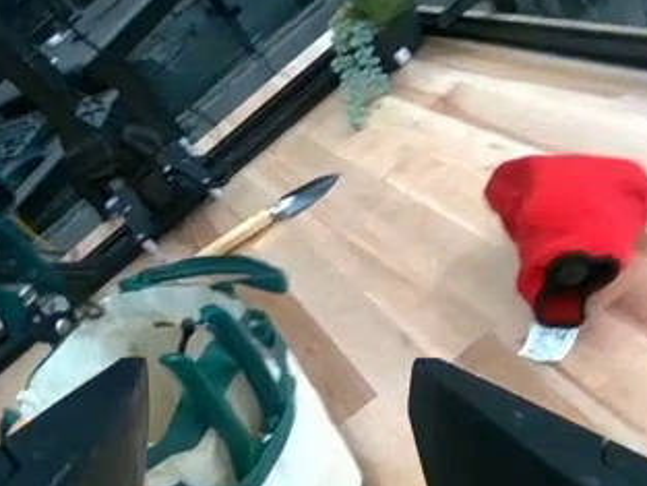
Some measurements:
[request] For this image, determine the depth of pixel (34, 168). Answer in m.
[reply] 1.182 metres
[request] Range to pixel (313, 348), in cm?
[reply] 53.6 centimetres
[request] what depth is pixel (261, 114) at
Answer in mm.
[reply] 889 millimetres
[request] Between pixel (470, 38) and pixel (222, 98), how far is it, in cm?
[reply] 315.5 centimetres
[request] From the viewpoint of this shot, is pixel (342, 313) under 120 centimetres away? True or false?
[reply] true
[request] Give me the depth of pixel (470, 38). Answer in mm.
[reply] 751 millimetres
